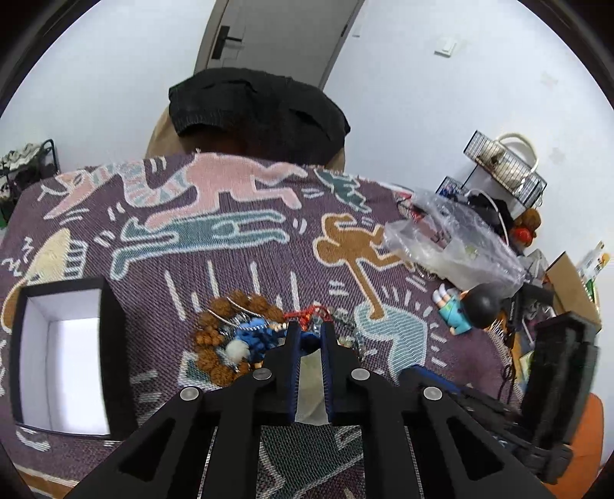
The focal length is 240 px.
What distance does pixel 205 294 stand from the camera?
0.216m

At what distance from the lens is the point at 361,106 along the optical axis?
107.5 cm

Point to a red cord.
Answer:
(307, 316)

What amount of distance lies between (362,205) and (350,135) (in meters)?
0.995

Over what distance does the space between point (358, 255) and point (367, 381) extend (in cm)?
27.0

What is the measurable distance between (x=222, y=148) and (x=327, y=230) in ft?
1.226

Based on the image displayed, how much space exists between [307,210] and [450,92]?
2.882ft

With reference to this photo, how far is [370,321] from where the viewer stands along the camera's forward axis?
0.867 feet

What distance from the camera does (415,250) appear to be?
324 millimetres

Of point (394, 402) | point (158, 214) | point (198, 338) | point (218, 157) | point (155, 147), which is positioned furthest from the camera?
point (155, 147)

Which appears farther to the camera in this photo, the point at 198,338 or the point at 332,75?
the point at 332,75

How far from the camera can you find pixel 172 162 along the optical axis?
0.991 feet

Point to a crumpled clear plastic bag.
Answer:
[449, 238]

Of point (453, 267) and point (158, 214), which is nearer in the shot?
point (158, 214)

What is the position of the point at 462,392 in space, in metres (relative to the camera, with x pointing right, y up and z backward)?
(0.139, -0.113, -0.159)

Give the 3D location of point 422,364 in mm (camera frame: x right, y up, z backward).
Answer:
(136, -117, -244)

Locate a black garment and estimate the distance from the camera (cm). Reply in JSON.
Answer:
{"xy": [257, 111], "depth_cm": 47.5}

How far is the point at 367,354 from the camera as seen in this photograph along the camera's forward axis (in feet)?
0.767

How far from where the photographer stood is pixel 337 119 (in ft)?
1.806

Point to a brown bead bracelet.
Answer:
(215, 338)

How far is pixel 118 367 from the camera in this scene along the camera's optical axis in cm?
11.9
